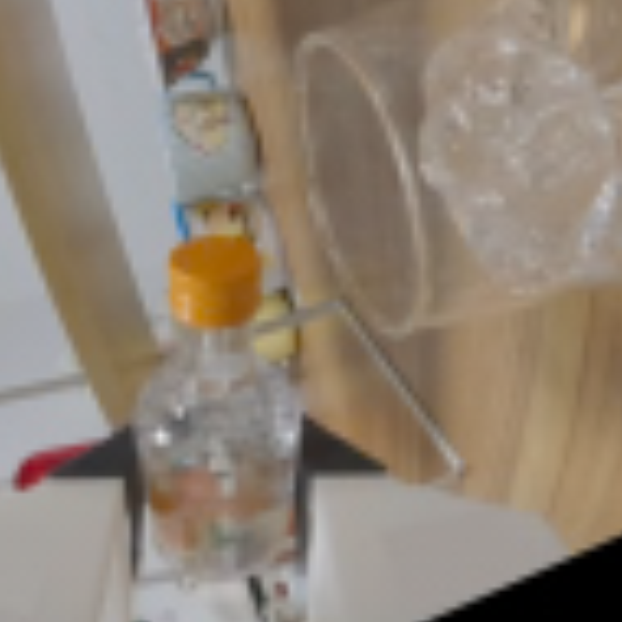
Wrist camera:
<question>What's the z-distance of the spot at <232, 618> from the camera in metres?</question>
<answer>about 0.881 m</answer>
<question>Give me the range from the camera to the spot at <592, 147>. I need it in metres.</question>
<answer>about 0.084 m</answer>
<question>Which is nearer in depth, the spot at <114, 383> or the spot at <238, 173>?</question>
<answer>the spot at <114, 383></answer>
